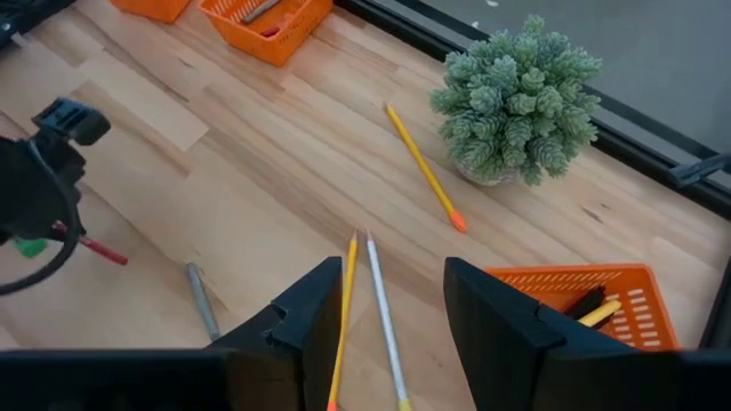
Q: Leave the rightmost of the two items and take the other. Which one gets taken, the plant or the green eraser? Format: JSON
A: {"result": "the green eraser"}
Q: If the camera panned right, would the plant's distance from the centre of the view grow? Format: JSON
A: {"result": "no"}
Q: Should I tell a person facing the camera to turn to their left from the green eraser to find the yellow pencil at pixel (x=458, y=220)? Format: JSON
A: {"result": "yes"}
